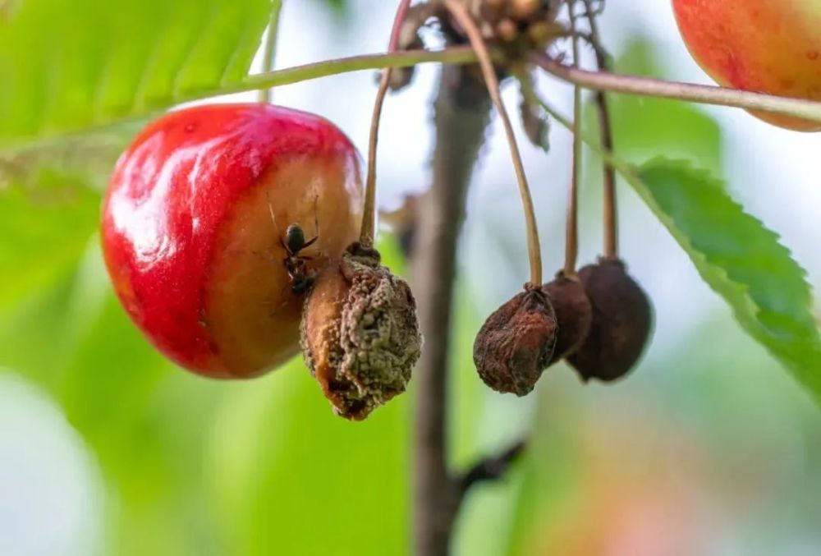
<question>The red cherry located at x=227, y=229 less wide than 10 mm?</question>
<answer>no</answer>
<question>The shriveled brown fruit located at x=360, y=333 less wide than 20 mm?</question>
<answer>yes</answer>
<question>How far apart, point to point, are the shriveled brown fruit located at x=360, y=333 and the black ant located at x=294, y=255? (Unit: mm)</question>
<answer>Estimated: 11 mm.</answer>
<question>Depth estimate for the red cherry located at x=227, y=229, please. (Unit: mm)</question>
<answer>I'd say 119 mm.</answer>
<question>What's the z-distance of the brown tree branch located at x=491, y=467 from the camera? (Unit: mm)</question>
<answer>About 164 mm from the camera.</answer>
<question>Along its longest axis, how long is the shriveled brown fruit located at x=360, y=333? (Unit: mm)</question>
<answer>I'd say 13 mm.</answer>
